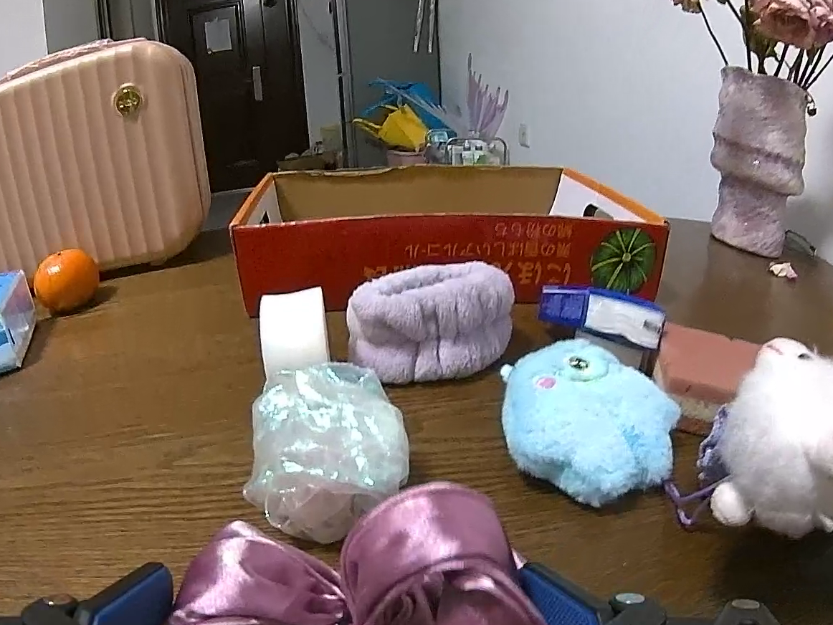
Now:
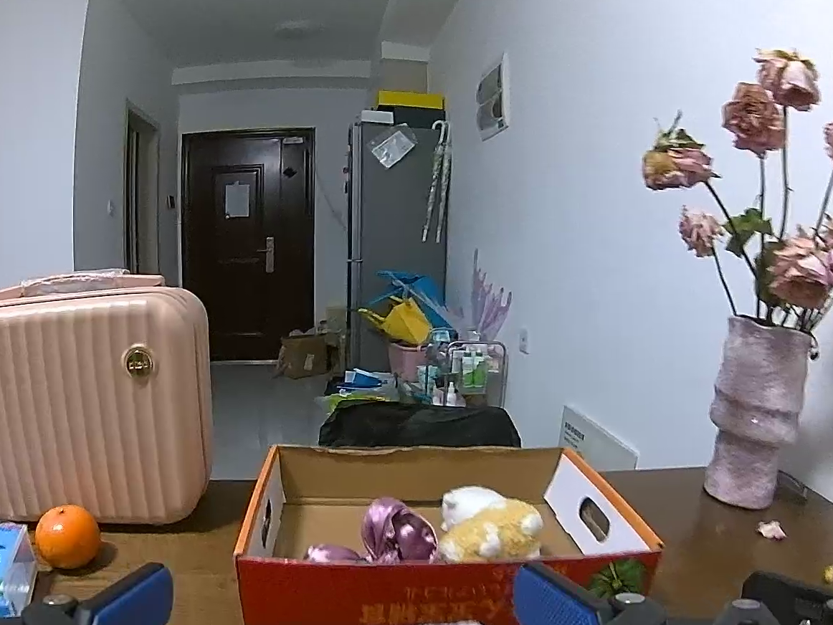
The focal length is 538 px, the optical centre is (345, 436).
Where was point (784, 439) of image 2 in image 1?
[788, 183]
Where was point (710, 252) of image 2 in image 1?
[697, 8]
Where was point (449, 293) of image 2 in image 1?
[445, 98]
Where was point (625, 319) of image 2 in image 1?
[624, 102]
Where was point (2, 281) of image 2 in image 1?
out of view
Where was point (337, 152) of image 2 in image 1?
out of view
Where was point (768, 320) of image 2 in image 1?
[760, 72]
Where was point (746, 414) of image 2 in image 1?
[747, 156]
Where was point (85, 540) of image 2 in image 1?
[83, 276]
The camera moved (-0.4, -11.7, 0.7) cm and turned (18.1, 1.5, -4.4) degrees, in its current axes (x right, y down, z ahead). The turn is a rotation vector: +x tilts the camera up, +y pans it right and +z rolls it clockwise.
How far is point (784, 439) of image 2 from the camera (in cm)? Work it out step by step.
Same point in image 1: (788, 183)
Lens distortion: too large to triangulate
Depth ≈ 49.6 cm
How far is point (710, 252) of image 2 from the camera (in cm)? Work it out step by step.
Same point in image 1: (697, 8)
Lens distortion: too large to triangulate
Depth ≈ 54.1 cm
